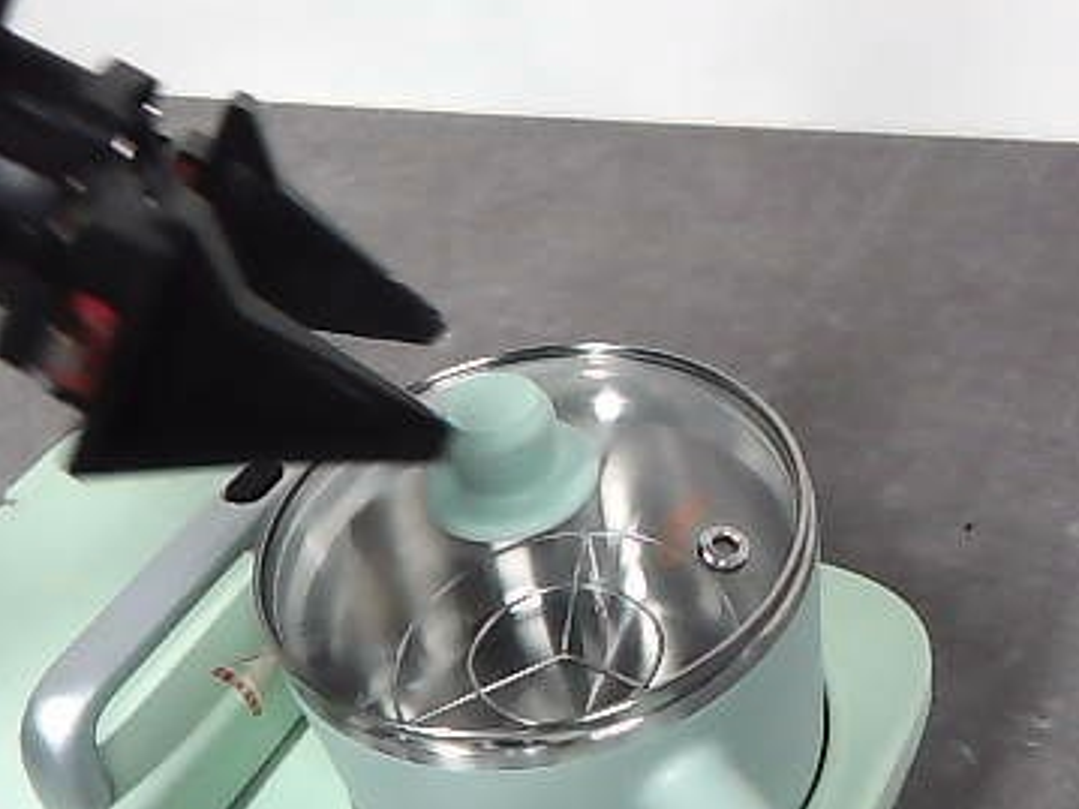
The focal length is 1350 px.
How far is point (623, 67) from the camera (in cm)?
81.9
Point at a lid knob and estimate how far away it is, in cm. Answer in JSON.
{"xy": [518, 473], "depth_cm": 35.7}
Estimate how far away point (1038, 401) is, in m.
0.574
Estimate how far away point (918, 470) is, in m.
0.561
